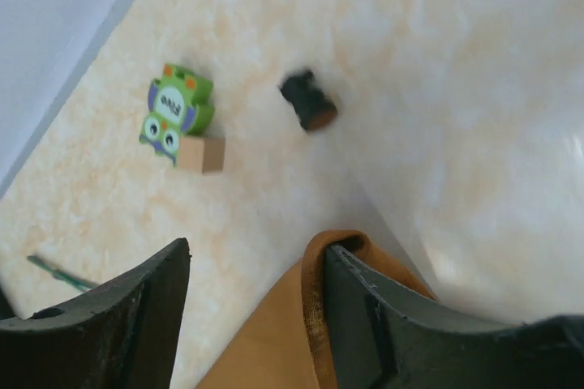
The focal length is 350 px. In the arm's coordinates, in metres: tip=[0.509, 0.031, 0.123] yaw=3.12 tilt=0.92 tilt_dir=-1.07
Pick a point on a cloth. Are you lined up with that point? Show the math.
Cloth: at (276, 356)
Where the gripper would land if lowered straight down: (338, 215)
Gap right in the picture ≈ -0.036 m
Gap up in the picture ≈ -0.104 m
Picture right, in the arm's axes = (cos(yaw), sin(yaw)) = (cos(3.12), sin(3.12)) = (-1.000, 0.022)
Picture up, in the arm's axes = (-sin(yaw), cos(yaw)) = (-0.022, -1.000)
Move = gap right × picture right + gap up × picture up = -0.036 × (-1.000, 0.022) + (-0.104) × (-0.022, -1.000) = (0.038, 0.103) m
New position = tip + move = (0.509, 0.031) + (0.038, 0.103) = (0.547, 0.134) m
Length of the move = √(0.038² + 0.103²) = 0.110 m
Lined up (within 0.02 m)? 0.110 ≥ 0.02, so no
